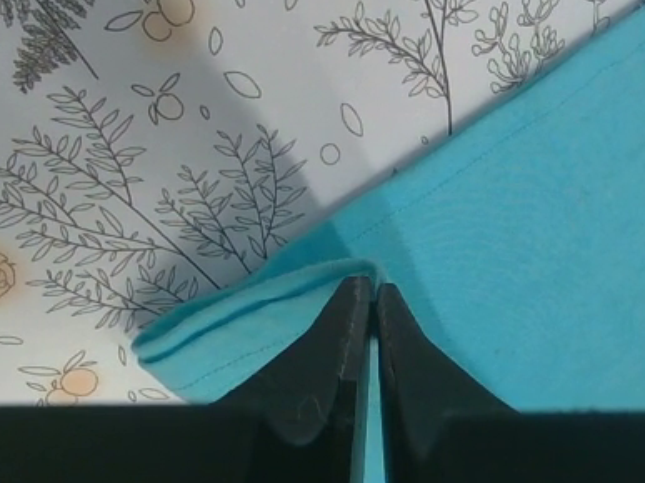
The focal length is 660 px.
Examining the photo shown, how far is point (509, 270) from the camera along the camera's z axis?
0.223 m

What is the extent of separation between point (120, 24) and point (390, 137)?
7.7 centimetres

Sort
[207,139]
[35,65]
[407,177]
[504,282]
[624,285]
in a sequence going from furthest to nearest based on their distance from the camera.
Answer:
1. [624,285]
2. [504,282]
3. [407,177]
4. [207,139]
5. [35,65]

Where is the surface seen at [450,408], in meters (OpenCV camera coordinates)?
(0.015, 0.020, 0.078)

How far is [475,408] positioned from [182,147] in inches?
4.55

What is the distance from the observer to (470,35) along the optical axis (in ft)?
0.583

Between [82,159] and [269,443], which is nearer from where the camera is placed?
[269,443]

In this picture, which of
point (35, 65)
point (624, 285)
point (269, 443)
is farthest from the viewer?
point (624, 285)

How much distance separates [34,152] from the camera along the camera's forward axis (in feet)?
0.523

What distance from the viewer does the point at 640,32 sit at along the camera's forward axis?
0.191 m

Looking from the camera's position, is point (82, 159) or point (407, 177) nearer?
point (82, 159)

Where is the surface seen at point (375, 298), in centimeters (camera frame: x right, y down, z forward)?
(1.1, 1.1, 13.2)

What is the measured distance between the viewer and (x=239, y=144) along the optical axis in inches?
6.83

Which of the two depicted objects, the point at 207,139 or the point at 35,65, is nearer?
the point at 35,65

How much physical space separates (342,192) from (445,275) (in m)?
0.050

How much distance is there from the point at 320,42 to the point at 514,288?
4.52 inches

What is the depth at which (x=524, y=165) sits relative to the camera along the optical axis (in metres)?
0.203

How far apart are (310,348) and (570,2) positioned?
0.139 meters

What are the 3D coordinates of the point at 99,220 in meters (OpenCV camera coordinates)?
(-0.057, -0.005, 0.172)

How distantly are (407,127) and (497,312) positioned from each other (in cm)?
8.3

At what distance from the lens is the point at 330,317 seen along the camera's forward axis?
0.116 metres

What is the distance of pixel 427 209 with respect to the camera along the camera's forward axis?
7.86 inches

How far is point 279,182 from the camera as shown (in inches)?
7.19
